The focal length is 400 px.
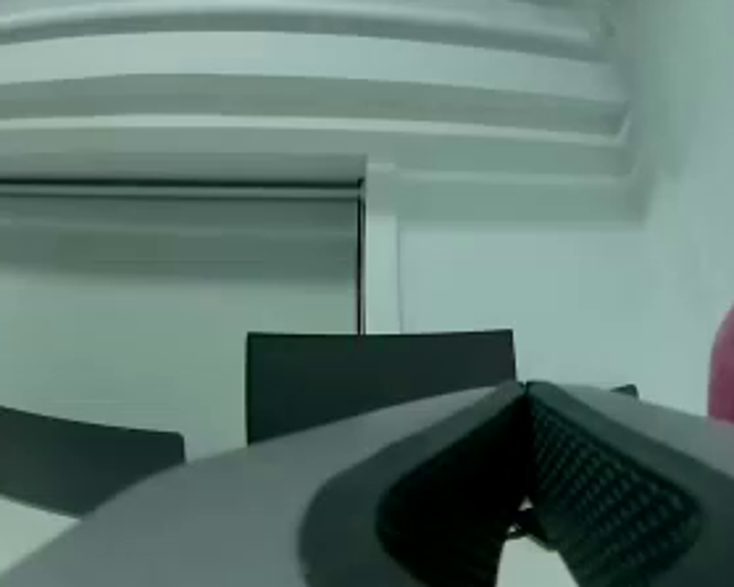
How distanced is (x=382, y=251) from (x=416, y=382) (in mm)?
436

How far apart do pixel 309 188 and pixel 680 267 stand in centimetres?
129.2

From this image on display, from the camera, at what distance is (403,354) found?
2.698ft

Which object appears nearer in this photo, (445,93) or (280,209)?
(445,93)

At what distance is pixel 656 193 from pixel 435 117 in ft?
2.719

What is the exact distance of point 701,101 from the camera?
833 millimetres

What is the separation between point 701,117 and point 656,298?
0.641 m

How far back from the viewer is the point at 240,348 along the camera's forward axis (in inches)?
51.13

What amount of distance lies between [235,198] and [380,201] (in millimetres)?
540

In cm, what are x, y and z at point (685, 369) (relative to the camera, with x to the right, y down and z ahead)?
(97.3, 30.9, 102.4)

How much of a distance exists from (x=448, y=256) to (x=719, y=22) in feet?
3.780

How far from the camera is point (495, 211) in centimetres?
117.2

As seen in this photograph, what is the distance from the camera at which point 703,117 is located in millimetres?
838

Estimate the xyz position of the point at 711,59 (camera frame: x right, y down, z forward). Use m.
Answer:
(1.019, -0.691, 0.750)

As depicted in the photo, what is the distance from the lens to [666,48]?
3.040ft

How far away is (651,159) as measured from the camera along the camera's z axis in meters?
1.078

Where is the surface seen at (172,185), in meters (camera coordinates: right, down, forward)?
(-0.689, -0.337, 1.390)

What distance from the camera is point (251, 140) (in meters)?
1.206

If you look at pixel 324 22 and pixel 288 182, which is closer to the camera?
pixel 324 22

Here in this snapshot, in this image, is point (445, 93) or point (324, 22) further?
point (445, 93)

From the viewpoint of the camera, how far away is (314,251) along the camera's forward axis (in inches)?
53.18
